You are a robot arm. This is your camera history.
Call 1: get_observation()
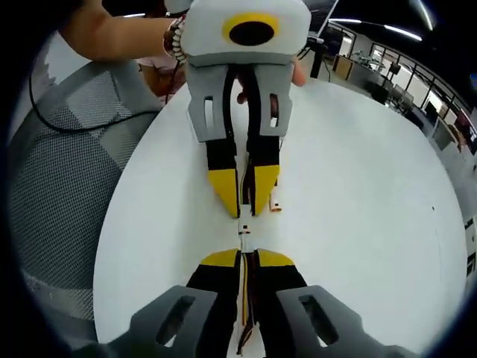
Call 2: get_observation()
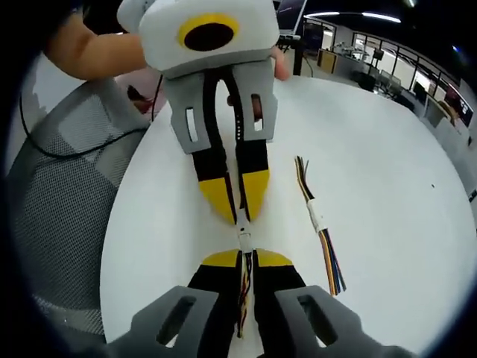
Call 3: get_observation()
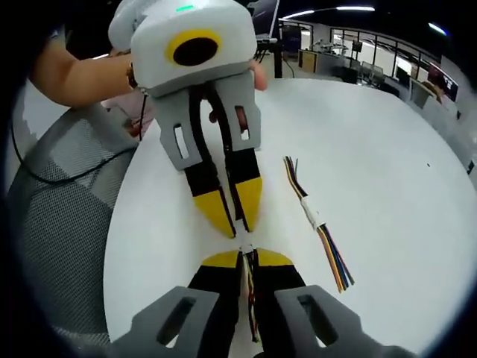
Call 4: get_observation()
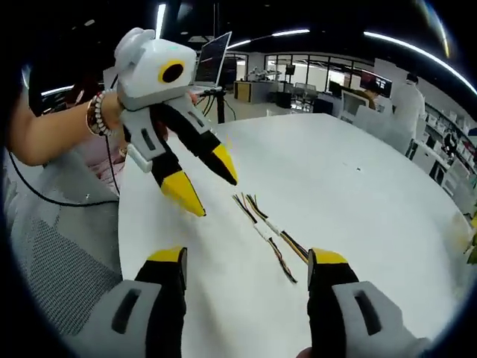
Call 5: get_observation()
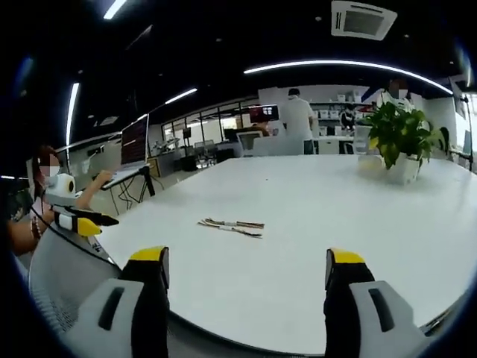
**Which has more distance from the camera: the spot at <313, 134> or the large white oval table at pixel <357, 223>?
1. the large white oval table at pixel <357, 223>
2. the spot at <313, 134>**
2

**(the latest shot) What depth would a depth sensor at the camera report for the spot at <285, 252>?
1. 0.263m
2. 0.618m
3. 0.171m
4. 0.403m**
1

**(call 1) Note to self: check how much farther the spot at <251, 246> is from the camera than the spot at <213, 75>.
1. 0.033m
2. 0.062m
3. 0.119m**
1

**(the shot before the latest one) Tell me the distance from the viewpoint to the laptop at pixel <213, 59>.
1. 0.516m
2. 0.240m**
1

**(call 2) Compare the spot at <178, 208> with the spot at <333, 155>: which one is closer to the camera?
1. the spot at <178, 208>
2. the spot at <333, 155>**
1

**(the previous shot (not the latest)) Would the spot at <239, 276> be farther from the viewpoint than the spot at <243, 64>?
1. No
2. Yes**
1

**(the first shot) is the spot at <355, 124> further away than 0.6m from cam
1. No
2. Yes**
1

